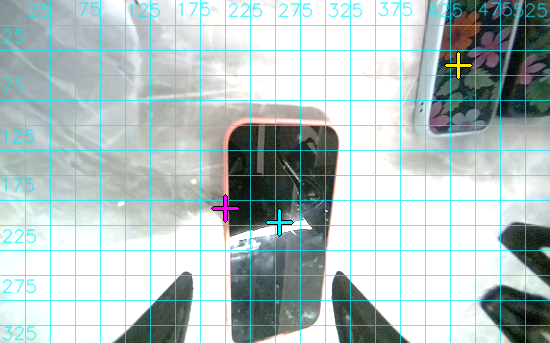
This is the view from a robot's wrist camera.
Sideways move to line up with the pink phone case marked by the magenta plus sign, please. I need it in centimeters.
left: 2 cm
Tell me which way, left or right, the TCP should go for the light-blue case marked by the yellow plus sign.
right
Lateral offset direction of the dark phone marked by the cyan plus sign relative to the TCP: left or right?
right
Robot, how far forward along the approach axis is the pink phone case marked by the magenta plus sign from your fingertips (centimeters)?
about 3 cm
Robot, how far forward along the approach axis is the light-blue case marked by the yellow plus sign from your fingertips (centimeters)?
about 9 cm
